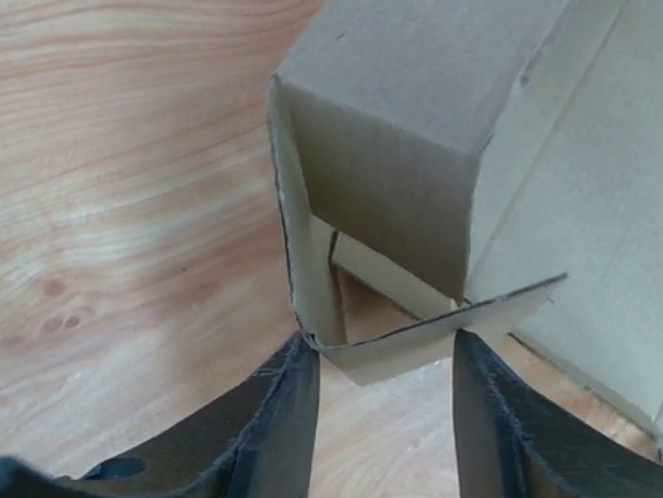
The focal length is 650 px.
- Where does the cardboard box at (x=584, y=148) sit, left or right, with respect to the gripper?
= right
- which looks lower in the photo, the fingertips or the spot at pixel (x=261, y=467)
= the spot at pixel (x=261, y=467)
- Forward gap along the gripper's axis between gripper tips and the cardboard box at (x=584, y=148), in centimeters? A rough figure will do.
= 11
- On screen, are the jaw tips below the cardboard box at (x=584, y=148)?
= yes
